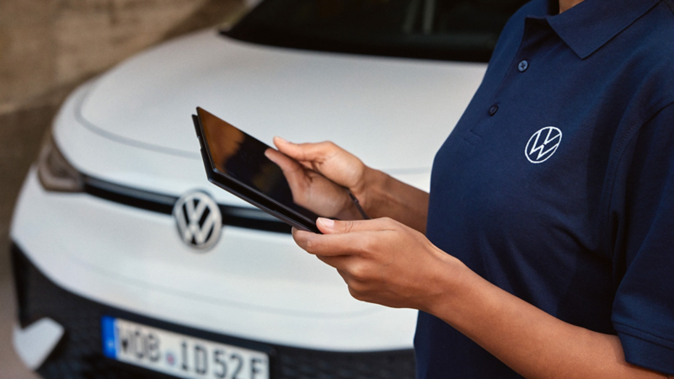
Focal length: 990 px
Q1. Can I get the width of the shirt placket? Round it.
A1. 3 cm

Q2. Measure how far the tablet at column 248, row 170 and the shirt placket at column 510, row 84 are from each other. Round it.
A2. 31 cm

Q3. How long is the shirt placket? Round it.
A3. 15 cm

